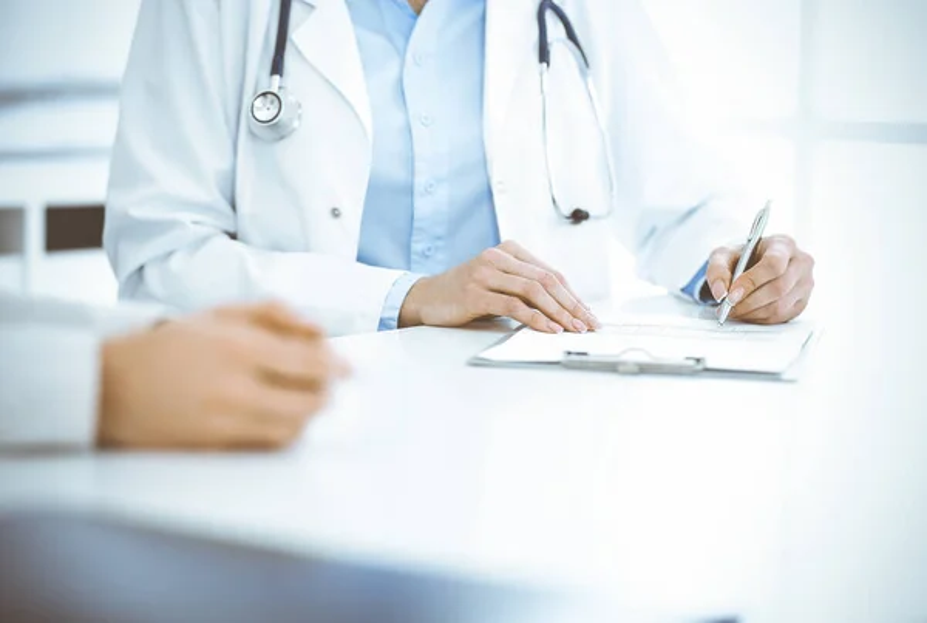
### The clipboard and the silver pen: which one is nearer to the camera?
The clipboard is nearer the lens.

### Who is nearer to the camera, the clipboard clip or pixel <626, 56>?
It looks like the clipboard clip is nearer.

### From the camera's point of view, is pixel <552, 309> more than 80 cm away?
yes

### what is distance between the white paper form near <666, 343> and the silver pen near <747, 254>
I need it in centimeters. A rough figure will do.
Straight line: 15 cm.

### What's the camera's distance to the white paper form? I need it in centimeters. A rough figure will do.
About 109 cm.

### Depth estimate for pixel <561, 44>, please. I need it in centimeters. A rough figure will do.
The depth is 144 cm.

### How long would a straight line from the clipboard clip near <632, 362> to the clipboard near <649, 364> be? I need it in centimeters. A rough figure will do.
Best guess: 1 cm.

